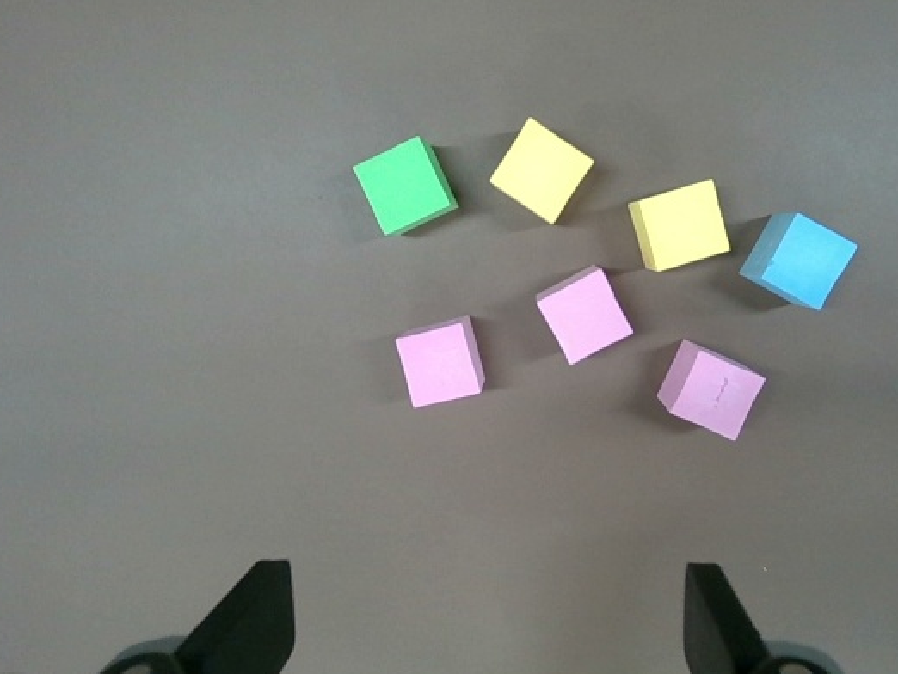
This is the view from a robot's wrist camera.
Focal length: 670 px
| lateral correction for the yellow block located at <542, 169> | right |
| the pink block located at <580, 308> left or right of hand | right |
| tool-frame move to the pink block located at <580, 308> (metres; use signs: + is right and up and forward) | [0.05, 0.06, 0.40] |
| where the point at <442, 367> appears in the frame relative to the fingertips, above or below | above |
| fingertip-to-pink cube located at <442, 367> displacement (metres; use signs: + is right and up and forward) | [-0.06, 0.01, 0.40] |
